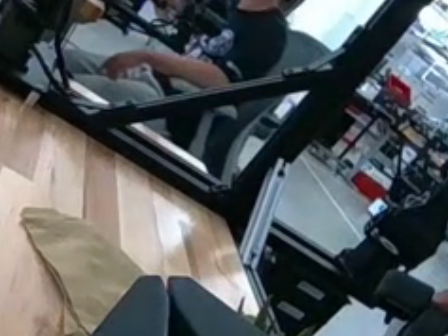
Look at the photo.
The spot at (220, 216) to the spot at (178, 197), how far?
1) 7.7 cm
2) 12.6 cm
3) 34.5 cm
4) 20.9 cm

1

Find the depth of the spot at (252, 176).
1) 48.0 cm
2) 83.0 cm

2

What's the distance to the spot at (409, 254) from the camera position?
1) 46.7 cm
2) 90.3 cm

2

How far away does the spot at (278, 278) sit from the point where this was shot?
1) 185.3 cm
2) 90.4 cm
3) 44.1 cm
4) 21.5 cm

2

